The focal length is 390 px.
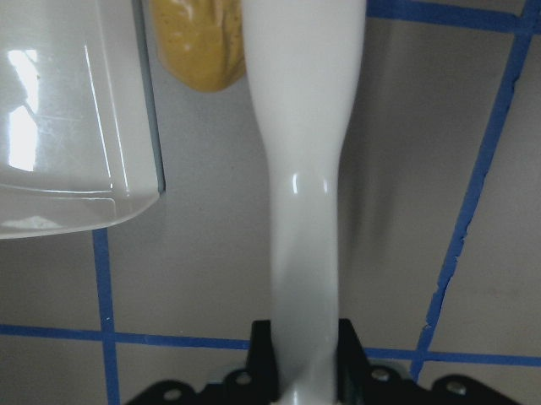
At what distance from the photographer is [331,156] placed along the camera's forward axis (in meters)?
0.135

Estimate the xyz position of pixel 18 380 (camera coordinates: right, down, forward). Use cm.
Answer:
(-19.8, 13.8, 30.4)

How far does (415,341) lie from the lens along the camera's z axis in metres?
0.297

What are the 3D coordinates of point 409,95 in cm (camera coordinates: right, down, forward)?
(7.9, -6.2, 22.4)

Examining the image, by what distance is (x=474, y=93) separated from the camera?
22.4 cm

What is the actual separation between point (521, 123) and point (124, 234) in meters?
0.255

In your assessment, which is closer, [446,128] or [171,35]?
[171,35]

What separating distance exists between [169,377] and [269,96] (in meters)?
0.259

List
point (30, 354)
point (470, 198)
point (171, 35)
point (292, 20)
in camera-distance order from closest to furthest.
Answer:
point (292, 20) < point (171, 35) < point (470, 198) < point (30, 354)

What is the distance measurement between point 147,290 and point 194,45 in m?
0.178

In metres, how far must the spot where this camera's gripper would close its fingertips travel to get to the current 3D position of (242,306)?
0.127

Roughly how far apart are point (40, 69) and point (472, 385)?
24.3 cm

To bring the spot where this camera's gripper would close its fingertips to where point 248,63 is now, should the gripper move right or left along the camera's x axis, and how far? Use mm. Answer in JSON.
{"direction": "left", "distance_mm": 20}

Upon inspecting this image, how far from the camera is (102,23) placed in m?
0.203

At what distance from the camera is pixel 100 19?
20.2cm

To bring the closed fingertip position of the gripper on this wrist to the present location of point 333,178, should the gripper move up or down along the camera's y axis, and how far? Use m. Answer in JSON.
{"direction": "up", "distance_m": 0.067}

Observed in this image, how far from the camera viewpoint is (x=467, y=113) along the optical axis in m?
0.228

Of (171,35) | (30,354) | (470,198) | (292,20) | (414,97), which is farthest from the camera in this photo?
(30,354)

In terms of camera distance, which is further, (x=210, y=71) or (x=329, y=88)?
(x=210, y=71)

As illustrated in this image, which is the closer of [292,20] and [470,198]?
[292,20]

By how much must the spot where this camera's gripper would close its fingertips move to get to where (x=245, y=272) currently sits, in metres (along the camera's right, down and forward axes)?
(-0.030, -0.010, 0.110)

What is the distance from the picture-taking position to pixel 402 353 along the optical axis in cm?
30.1

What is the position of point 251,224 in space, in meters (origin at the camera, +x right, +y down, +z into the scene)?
(-0.013, 0.014, 0.256)

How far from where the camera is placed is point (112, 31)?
0.205m

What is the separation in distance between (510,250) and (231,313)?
19.8 centimetres

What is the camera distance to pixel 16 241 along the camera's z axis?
258 millimetres

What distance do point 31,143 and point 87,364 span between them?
172 mm
